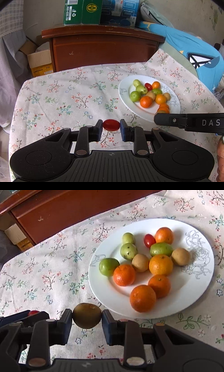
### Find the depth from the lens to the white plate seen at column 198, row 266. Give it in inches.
About 8.6 in.

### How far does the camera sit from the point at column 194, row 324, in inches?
About 7.2 in.

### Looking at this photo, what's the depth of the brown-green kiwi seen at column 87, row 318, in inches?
About 5.2 in.

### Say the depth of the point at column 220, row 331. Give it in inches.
About 6.4 in.

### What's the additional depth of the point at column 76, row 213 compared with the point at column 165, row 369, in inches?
About 13.1 in.

